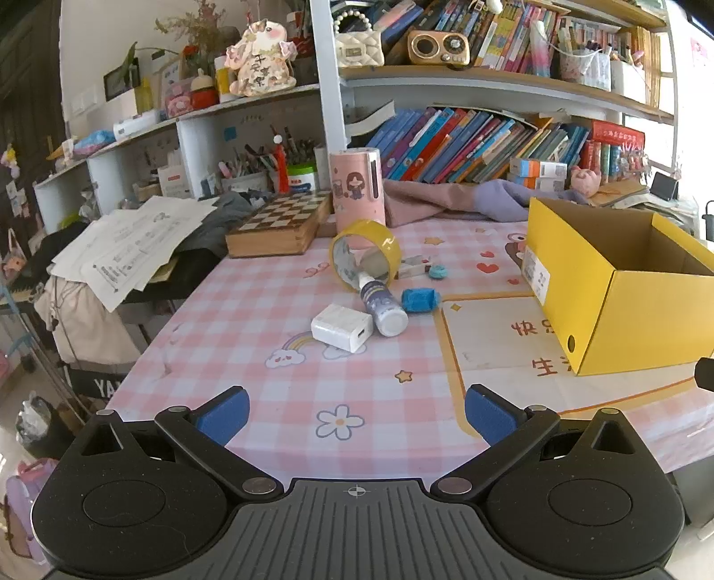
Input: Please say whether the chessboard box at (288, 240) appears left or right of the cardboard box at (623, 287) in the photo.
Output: left
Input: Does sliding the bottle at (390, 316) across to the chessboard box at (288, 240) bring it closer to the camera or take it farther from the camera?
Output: farther
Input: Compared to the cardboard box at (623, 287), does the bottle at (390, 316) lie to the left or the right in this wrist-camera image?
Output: left
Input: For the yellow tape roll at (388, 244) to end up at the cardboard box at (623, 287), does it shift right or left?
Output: right
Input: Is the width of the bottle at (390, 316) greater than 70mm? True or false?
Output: false
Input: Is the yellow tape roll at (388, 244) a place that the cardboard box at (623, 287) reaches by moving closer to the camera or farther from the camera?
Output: farther
